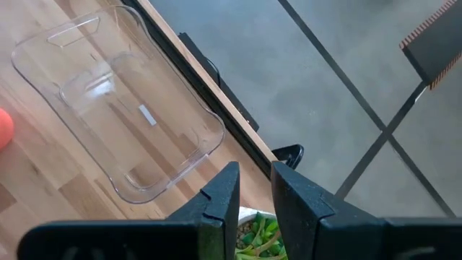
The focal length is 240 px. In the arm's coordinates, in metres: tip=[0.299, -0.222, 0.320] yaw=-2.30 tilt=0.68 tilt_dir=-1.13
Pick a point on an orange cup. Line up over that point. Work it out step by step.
Orange cup: at (7, 126)
Going straight down, the gripper lands at: (185, 187)
Offset right in the picture: about -0.265 m
Offset up in the picture: about 0.084 m
Picture right, in the arm's axes = (cos(yaw), sin(yaw)) = (cos(-2.30), sin(-2.30)) = (-0.666, -0.746)
Picture up, in the arm's axes = (-sin(yaw), cos(yaw)) = (0.746, -0.666)
Move = offset right * picture right + offset up * picture up = -0.265 * (-0.666, -0.746) + 0.084 * (0.746, -0.666) = (0.239, 0.142) m
Goal = tip + move = (0.299, -0.222) + (0.239, 0.142) = (0.538, -0.080) m
Distance to move = sqrt(0.239^2 + 0.142^2) = 0.278 m
Lined up to begin with (within 0.02 m)? 0.278 >= 0.02, so no
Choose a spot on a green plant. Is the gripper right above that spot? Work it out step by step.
Green plant: at (262, 239)
Going straight down, the gripper lands at: (185, 187)
Offset right in the picture: about 0.086 m
Offset up in the picture: about -0.066 m
Picture right, in the arm's axes = (cos(yaw), sin(yaw)) = (cos(-2.30), sin(-2.30)) = (-0.666, -0.746)
Picture up, in the arm's axes = (-sin(yaw), cos(yaw)) = (0.746, -0.666)
Move = offset right * picture right + offset up * picture up = 0.086 * (-0.666, -0.746) + (-0.066) * (0.746, -0.666) = (-0.107, -0.020) m
Goal = tip + move = (0.299, -0.222) + (-0.107, -0.020) = (0.192, -0.242) m
Distance to move = sqrt((-0.107)^2 + (-0.020)^2) = 0.109 m
Lined up (within 0.02 m)? 0.109 >= 0.02, so no
